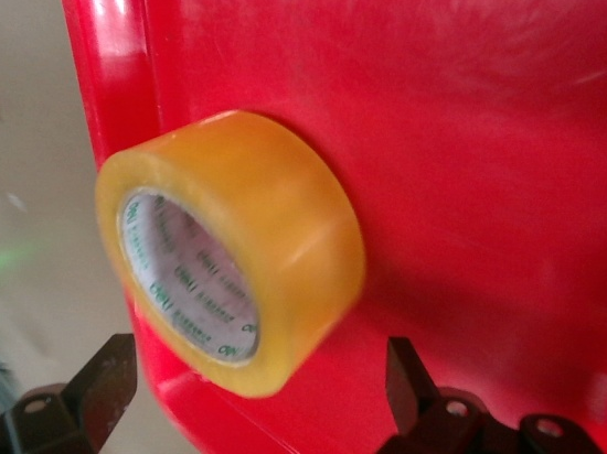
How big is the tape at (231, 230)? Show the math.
Physical size ≈ 10.2 cm
Edge pixels: (162, 136), (312, 350)
Size in the image = √((312 − 162)² + (350 − 136)²) = 261 px
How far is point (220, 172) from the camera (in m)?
0.15
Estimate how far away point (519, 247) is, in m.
0.13
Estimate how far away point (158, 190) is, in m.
0.16
